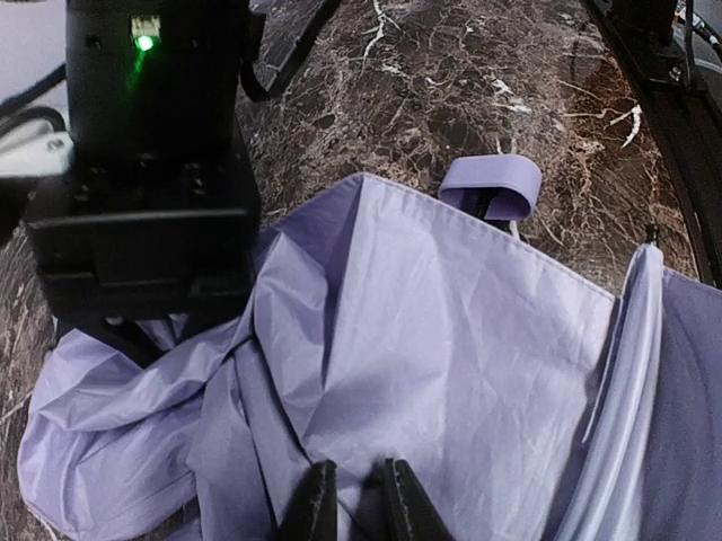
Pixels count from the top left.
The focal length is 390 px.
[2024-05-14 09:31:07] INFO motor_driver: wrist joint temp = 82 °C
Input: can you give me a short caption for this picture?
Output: robot grippers handling light purple fabric
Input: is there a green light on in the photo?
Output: yes, there is
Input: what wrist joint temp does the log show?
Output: the log shows a wrist joint temp of 82 °c.
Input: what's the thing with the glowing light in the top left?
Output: it's a black piece of robotic equipment, likely another robot arm or gripper.
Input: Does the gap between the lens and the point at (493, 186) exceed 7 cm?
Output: yep
